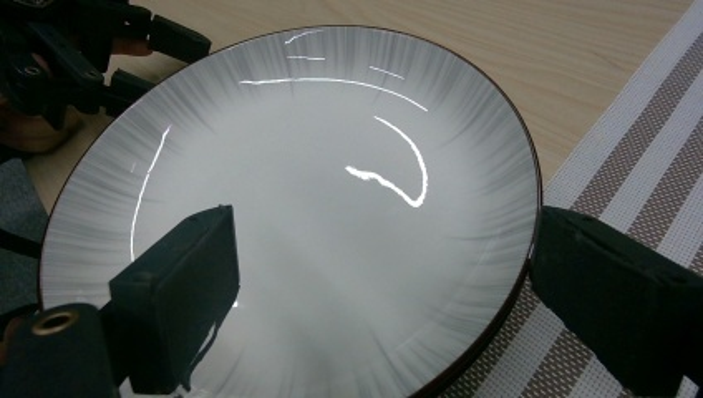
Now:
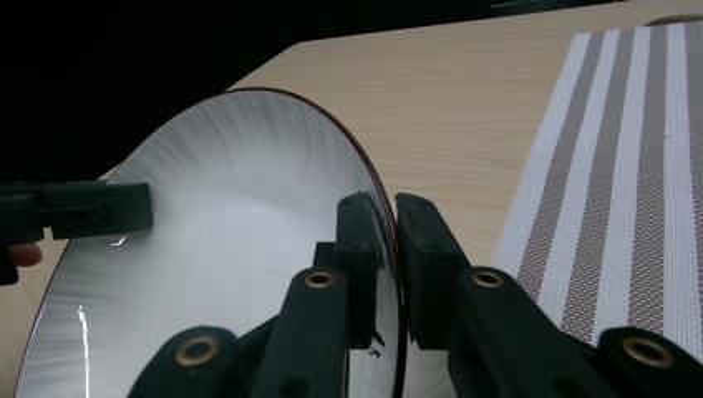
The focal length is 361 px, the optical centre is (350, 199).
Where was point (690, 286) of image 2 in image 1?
out of view
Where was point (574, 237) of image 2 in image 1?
[669, 157]
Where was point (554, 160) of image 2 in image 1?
[675, 70]
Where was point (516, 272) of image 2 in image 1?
[591, 175]
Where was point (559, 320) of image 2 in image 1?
[624, 231]
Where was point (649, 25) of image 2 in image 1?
out of view
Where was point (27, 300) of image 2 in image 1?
hidden
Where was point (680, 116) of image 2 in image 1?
out of view
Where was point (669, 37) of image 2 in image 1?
out of view
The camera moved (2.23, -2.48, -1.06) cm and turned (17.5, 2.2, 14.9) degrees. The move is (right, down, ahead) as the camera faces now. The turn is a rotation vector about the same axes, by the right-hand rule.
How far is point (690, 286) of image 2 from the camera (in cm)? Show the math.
In image 1: out of view, so can't triangulate
Depth by eye ≈ 15.3 cm
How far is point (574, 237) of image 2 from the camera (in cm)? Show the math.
In image 1: (669, 157)
Lens distortion: small
With the camera's turn undone = (669, 157) rotated by (-17.5, -2.2, -14.9) degrees = (632, 191)
Shift in x = 632 - 574 = 58 px
Pixels from centre = 632 - 350 = 282 px
Depth = (focal length * move right - pixels from centre * move ahead) / shift = (361 * 2.23 - 282 * (-1.06)) / 58 = (805.03 - (-298.92)) / 58 = 1103.95 / 58 = 19.0 cm
